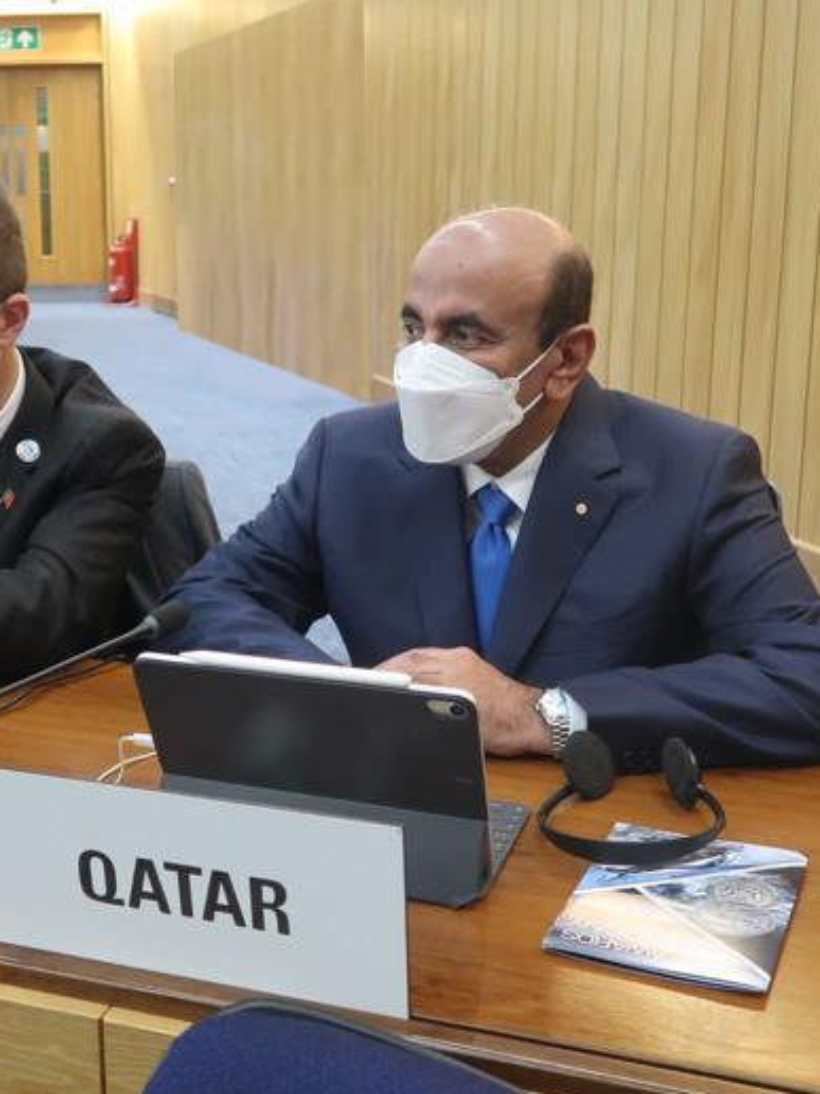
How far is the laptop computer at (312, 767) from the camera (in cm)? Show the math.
Opposite edges: (135, 660), (519, 835)
Physical span across the view ≈ 33.0 cm
Span in the image = √((519 − 135)² + (835 − 660)²) = 422 px
Focal length ≈ 1480 px
Distance = focal length × physical span ÷ span in the image = 1480 × 33.0 ÷ 422 = 115.7 cm
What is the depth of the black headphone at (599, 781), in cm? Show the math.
Opposite edges: (536, 816), (726, 816)
Physical span across the view ≈ 17.0 cm
Span in the image = 726 − 536 = 190 px
Distance = focal length × physical span ÷ span in the image = 1480 × 17.0 ÷ 190 = 132.4 cm
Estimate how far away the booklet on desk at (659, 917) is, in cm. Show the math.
Opposite edges: (579, 879), (790, 926)
Physical span across the view ≈ 16.7 cm
Span in the image = √((790 − 579)² + (926 − 879)²) = 216 px
Distance = focal length × physical span ÷ span in the image = 1480 × 16.7 ÷ 216 = 114.4 cm
